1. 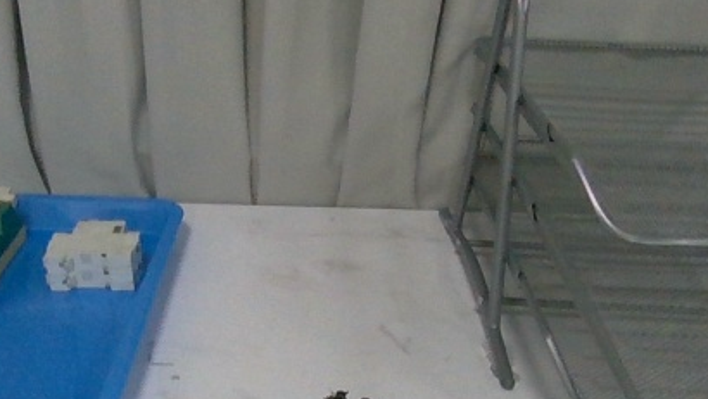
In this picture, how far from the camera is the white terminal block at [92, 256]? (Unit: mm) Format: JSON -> {"estimate_mm": 596}
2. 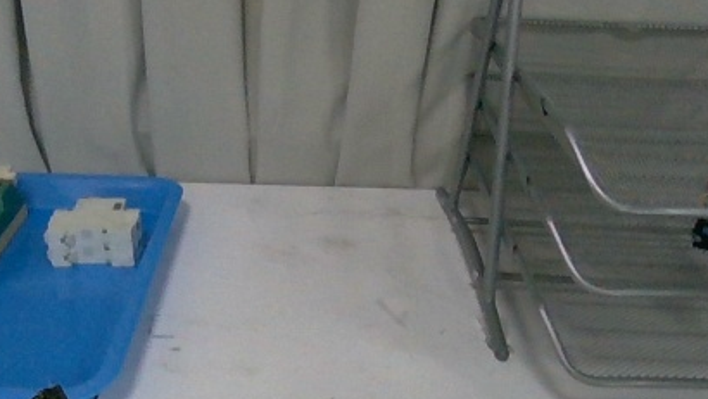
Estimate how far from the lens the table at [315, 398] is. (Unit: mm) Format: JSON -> {"estimate_mm": 480}
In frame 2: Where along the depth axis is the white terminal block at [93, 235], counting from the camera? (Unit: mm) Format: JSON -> {"estimate_mm": 604}
